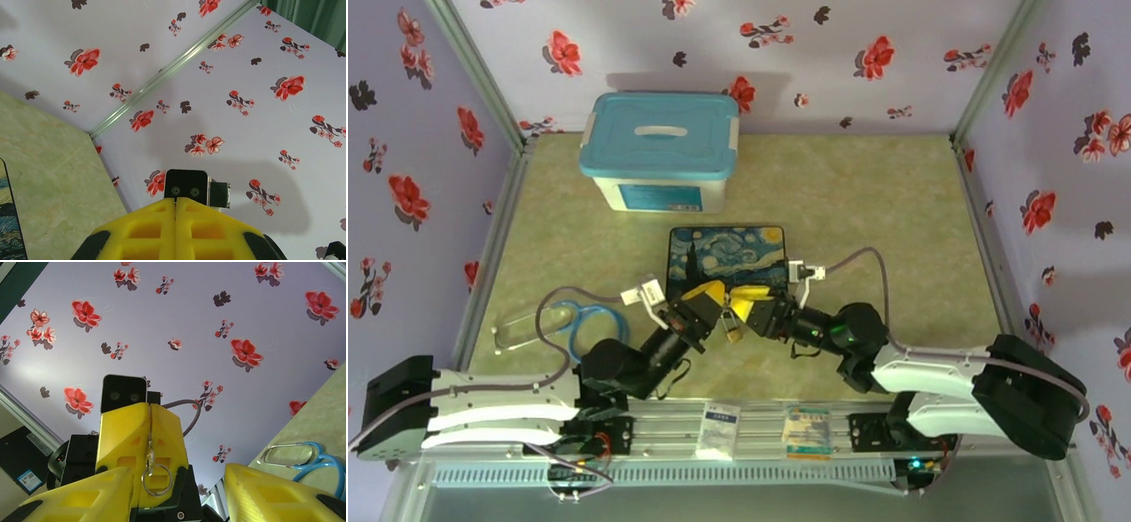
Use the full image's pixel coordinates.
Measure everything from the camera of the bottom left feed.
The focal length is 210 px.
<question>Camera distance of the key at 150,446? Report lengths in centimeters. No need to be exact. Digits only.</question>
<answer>11</answer>
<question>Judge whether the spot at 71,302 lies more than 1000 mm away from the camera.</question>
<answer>no</answer>
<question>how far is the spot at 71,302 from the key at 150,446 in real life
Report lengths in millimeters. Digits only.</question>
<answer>790</answer>
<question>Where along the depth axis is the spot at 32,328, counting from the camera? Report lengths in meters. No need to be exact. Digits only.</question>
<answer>0.74</answer>
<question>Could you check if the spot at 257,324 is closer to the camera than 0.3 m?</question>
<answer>no</answer>
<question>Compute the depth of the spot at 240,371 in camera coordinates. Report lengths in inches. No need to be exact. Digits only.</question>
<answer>27</answer>
